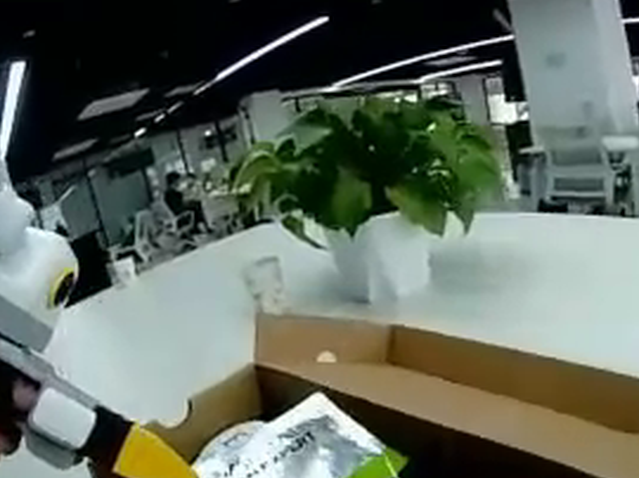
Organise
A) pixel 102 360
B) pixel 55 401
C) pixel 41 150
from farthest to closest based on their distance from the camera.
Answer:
pixel 41 150
pixel 102 360
pixel 55 401

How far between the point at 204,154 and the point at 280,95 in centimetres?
125.1

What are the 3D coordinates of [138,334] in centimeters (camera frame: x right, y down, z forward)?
(-34.6, 16.5, 89.2)

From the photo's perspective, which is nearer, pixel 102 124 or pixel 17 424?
pixel 17 424

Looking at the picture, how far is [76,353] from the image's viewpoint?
0.907 metres

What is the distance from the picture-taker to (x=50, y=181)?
6046 millimetres

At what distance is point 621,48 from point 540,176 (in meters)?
3.070

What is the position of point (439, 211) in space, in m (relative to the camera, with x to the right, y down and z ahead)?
(0.157, -0.039, 0.655)

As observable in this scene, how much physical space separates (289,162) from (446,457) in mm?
523

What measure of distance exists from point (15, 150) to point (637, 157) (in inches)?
264.34

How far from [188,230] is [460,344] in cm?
551.3

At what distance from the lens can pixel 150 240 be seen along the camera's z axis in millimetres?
5389

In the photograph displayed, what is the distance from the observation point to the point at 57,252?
0.849 ft

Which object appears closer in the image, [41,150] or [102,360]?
[102,360]

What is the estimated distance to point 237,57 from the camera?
586.9 cm

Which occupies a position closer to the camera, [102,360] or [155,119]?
[102,360]

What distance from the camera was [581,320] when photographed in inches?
19.76

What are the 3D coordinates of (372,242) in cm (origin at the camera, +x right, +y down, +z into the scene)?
(7.2, 0.5, 68.3)

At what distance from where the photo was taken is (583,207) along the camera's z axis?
2.999 meters

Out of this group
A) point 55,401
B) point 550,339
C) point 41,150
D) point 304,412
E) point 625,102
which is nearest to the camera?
point 55,401

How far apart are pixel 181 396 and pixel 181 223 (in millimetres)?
5383

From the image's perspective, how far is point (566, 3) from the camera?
15.527 feet

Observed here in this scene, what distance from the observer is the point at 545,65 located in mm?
5067
